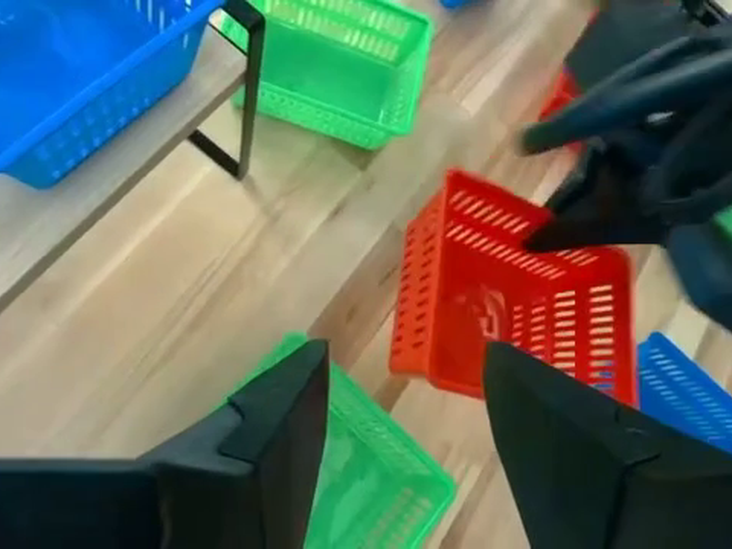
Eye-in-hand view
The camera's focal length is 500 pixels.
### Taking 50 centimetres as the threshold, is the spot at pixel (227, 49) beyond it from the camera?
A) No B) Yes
A)

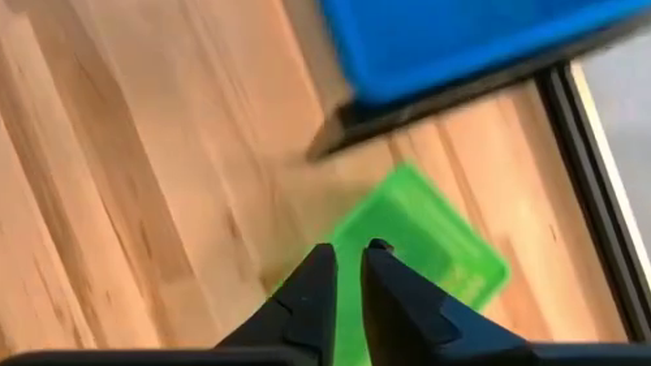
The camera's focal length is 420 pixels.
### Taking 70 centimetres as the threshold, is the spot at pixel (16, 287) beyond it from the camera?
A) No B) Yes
A)

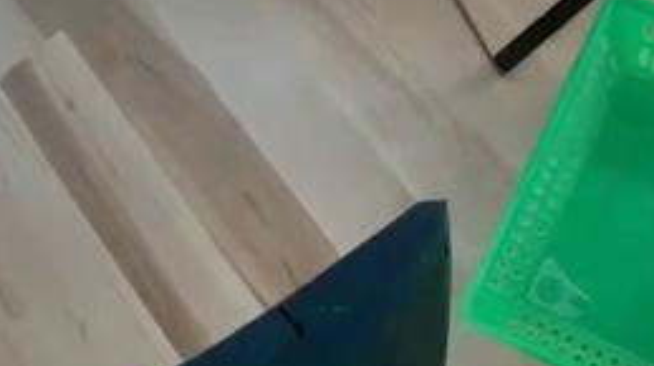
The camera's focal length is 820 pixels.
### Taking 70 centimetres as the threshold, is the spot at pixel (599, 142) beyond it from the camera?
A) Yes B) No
B)

